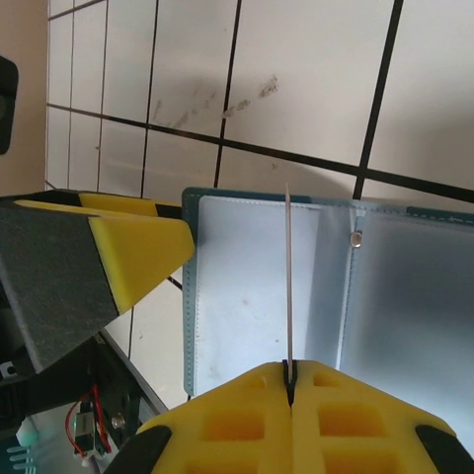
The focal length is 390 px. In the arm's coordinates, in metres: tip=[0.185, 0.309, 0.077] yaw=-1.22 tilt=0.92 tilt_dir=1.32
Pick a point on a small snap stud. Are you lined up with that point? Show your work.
Small snap stud: pixel (356, 238)
Spot straight below the gripper: (413, 341)
Offset right in the picture: about -0.022 m
Offset up in the picture: about 0.036 m
Picture right, in the arm's axes = (cos(yaw), sin(yaw)) = (cos(-1.22), sin(-1.22)) = (0.344, -0.939)
Picture up, in the arm's axes = (-sin(yaw), cos(yaw)) = (0.939, 0.344)
Move = offset right * picture right + offset up * picture up = -0.022 * (0.344, -0.939) + 0.036 * (0.939, 0.344) = (0.026, 0.033) m
New position = tip + move = (0.185, 0.309) + (0.026, 0.033) = (0.211, 0.342) m
Distance to move = sqrt(0.026^2 + 0.033^2) = 0.042 m
Lined up (within 0.02 m)? 0.042 >= 0.02, so no
